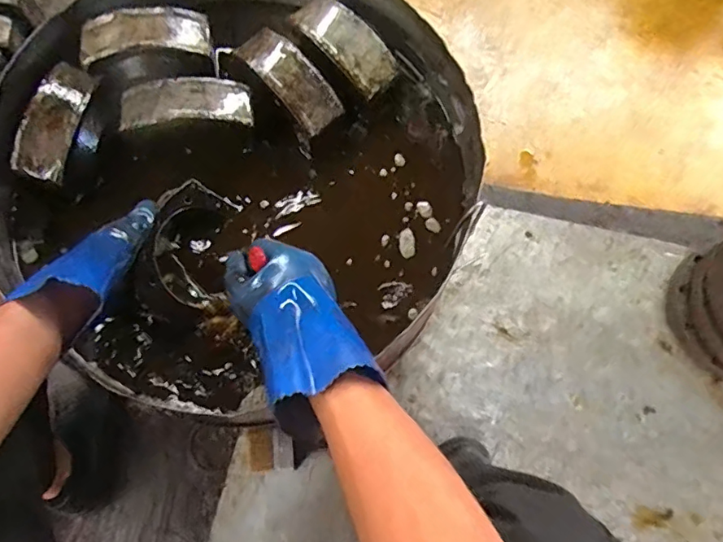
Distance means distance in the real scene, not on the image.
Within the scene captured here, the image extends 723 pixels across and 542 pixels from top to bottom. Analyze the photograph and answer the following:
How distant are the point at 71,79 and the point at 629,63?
111.8 centimetres

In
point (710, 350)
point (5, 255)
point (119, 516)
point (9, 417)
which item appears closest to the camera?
point (9, 417)

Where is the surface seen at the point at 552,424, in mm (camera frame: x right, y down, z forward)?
(319, 261, 920)

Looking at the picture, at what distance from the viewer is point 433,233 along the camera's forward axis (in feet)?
2.165

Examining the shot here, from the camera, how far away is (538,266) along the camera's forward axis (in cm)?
99.9

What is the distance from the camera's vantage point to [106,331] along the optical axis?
1.932ft

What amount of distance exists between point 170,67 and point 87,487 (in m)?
0.646

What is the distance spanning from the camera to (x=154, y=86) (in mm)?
623

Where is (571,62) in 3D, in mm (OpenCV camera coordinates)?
(445, -445, 1220)

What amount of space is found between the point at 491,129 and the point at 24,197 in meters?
0.880

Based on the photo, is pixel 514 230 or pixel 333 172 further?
pixel 514 230

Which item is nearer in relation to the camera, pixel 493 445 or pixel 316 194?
pixel 316 194

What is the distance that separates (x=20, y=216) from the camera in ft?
2.045

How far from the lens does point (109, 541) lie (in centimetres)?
79.8

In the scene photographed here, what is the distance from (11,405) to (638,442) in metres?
0.935

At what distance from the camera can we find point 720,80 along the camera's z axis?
1212mm

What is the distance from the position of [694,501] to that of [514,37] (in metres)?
0.970

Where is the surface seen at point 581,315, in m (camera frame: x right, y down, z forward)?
(0.385, 0.081, 0.980)

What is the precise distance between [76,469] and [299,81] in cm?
67.6

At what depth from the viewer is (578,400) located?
3.083 feet

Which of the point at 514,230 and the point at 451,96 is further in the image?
the point at 514,230

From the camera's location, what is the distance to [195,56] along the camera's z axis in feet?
2.190

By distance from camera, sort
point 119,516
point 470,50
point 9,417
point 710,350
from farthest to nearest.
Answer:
point 470,50 → point 710,350 → point 119,516 → point 9,417
